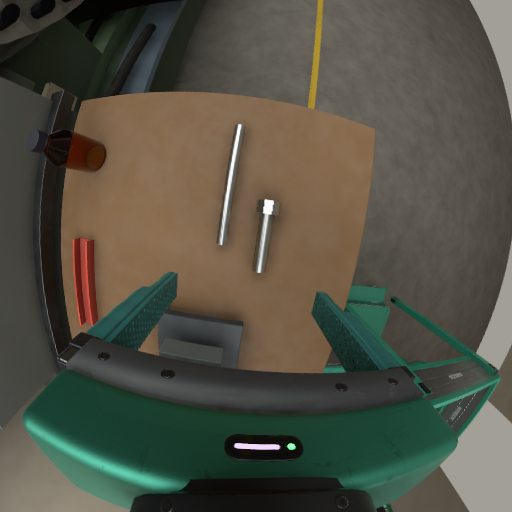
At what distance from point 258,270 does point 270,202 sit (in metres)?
0.099

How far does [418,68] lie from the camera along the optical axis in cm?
101.3

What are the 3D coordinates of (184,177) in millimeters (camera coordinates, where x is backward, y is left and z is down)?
(-319, 108, -119)

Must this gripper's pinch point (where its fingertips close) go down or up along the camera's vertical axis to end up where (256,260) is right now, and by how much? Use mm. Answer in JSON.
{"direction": "up", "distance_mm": 29}

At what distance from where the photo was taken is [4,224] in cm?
21.1

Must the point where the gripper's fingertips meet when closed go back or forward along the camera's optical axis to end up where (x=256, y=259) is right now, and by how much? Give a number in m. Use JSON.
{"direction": "forward", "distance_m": 0.124}

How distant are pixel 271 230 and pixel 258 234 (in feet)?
0.064

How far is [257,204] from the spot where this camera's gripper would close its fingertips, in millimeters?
150

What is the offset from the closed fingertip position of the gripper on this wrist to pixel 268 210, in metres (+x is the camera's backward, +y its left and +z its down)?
(-0.095, -0.025, -0.097)

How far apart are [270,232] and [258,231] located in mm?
17

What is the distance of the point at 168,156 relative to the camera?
0.310 metres

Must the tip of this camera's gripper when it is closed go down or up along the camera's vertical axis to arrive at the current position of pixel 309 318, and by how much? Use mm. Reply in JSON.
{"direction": "down", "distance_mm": 72}

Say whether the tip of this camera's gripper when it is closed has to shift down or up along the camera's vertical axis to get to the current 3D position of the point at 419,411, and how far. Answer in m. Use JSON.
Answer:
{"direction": "down", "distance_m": 0.016}

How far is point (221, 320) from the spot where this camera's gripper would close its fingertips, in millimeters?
165

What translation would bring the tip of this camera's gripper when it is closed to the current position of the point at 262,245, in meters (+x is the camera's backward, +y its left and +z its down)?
(-0.118, -0.018, -0.051)

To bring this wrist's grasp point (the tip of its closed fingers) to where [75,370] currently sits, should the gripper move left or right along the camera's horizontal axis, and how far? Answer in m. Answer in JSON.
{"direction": "left", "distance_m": 0.049}

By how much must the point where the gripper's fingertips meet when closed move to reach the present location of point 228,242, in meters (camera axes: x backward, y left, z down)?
(-0.137, 0.033, -0.056)

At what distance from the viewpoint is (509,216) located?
1.293m

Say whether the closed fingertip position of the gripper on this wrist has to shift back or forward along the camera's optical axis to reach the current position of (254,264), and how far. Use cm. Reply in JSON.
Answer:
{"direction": "forward", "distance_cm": 12.7}

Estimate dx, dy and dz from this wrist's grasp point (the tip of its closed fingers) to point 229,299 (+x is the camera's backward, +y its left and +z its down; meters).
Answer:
(-0.155, 0.034, 0.034)
